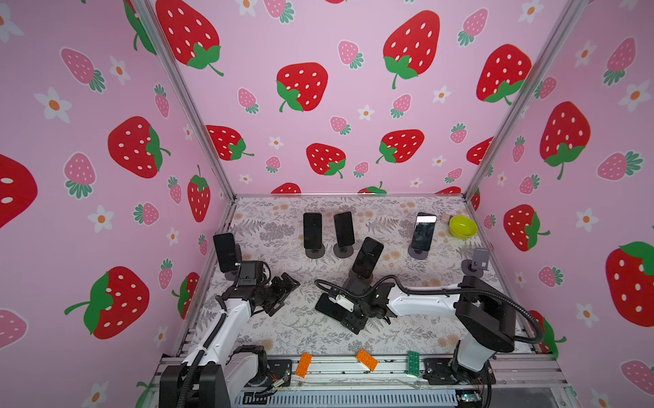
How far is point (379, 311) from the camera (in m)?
0.626
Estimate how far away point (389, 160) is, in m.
1.121
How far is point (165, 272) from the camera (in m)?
0.795
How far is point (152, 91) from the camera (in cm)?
75.2
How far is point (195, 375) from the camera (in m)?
0.400
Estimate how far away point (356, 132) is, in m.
1.019
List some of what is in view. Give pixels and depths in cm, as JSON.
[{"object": "black phone", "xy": [424, 225], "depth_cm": 95.8}, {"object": "black phone on wooden stand", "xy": [365, 261], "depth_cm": 102.2}, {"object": "aluminium front rail base", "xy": [290, 379], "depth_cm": 73.5}, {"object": "grey stand", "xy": [418, 254], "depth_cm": 102.2}, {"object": "lime green plastic bowl", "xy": [462, 227], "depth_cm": 110.4}, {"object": "black phone", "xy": [313, 225], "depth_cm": 95.5}]
